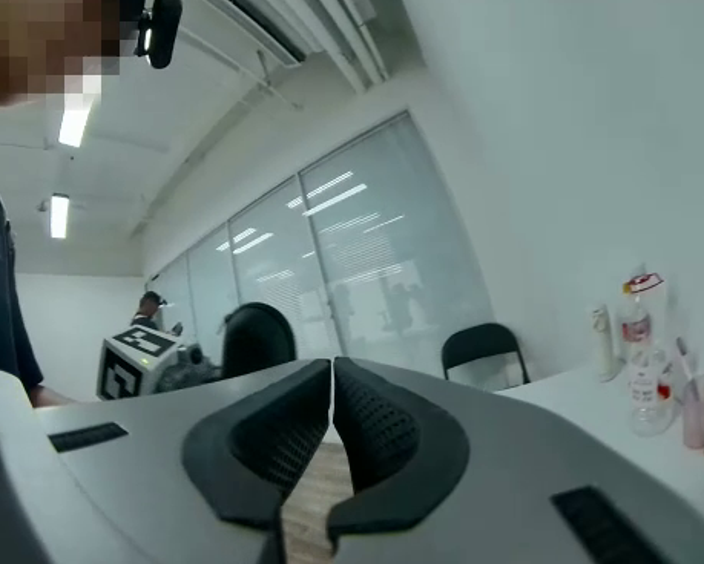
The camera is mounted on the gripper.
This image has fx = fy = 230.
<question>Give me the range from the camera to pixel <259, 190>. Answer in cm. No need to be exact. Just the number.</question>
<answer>213</answer>
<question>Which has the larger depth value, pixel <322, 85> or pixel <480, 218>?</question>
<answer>pixel <322, 85></answer>
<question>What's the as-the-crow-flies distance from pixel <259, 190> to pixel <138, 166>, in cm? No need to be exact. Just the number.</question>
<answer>191</answer>
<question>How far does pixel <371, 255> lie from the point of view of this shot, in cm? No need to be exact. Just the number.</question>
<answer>170</answer>
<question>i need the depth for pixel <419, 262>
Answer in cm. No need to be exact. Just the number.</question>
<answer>155</answer>
